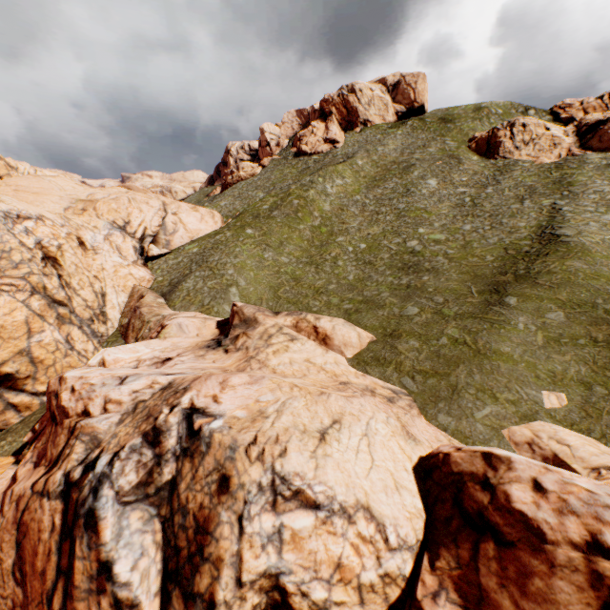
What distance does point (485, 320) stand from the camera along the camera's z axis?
20.1 meters

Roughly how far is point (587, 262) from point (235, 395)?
85.0 ft

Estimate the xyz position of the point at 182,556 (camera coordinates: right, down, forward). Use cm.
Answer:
(-346, 710, 862)

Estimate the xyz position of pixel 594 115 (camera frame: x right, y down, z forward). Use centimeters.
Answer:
(4289, -2805, 4522)

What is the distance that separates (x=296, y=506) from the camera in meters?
8.44

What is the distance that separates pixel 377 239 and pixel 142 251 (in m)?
28.8

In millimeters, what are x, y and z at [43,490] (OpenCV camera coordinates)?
(-9476, 6714, 11047)

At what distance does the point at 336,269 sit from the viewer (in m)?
33.3

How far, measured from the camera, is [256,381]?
12.2 metres

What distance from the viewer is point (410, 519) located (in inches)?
354

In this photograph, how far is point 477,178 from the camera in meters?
44.3

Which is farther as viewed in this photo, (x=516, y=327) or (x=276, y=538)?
(x=516, y=327)

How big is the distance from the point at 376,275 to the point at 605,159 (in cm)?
3544

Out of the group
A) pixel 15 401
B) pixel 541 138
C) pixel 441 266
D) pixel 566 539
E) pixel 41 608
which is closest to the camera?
pixel 566 539

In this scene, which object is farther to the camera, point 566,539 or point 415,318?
point 415,318

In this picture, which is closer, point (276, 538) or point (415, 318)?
point (276, 538)

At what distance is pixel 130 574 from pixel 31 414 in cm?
1984

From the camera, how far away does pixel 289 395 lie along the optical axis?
452 inches

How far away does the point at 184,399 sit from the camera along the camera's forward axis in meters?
11.0

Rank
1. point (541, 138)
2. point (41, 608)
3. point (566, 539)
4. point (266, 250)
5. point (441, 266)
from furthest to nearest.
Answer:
1. point (541, 138)
2. point (266, 250)
3. point (441, 266)
4. point (41, 608)
5. point (566, 539)

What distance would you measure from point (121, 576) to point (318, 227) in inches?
1486

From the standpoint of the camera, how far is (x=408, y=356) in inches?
755

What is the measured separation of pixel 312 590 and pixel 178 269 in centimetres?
3342
